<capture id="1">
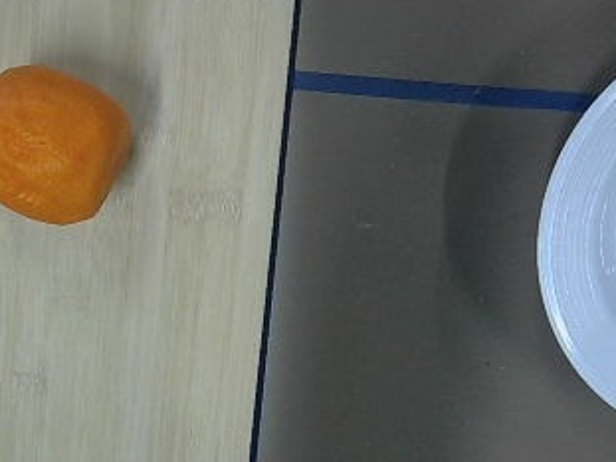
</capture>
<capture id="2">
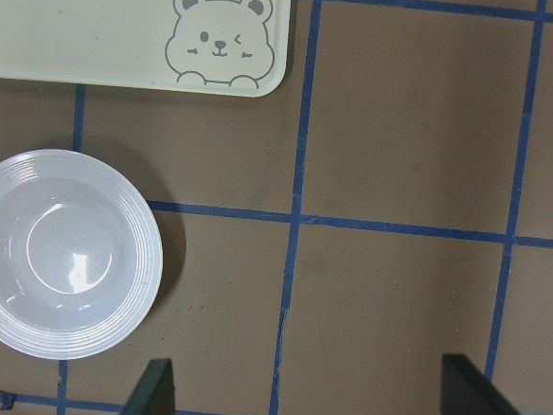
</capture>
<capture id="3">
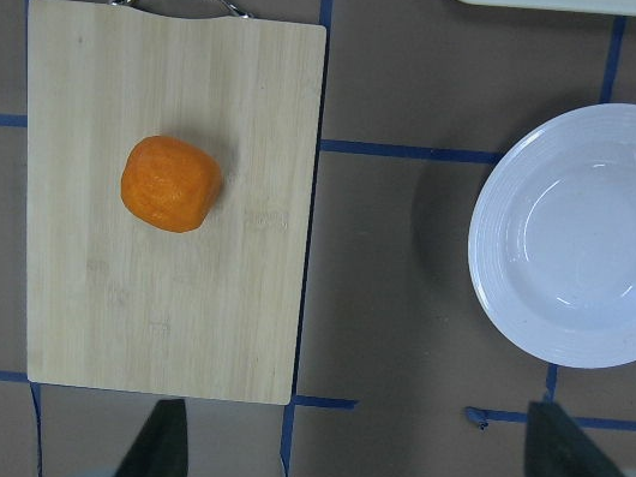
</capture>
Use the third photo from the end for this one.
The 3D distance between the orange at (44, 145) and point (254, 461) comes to 0.222 meters.
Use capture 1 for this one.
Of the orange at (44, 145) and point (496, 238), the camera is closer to the orange at (44, 145).
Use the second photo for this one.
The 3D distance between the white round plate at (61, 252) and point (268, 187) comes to 0.241 meters.
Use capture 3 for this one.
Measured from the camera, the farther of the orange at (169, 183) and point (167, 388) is point (167, 388).
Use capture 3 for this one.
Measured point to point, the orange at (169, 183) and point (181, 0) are 0.160 meters apart.
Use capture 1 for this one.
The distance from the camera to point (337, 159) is 0.489 meters.
